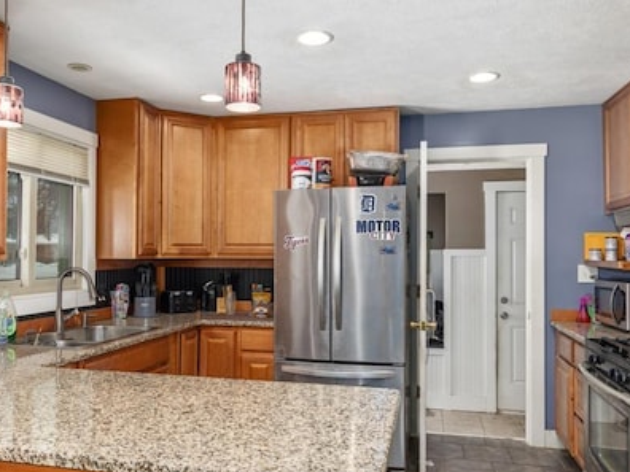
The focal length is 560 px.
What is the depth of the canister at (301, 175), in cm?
369.1
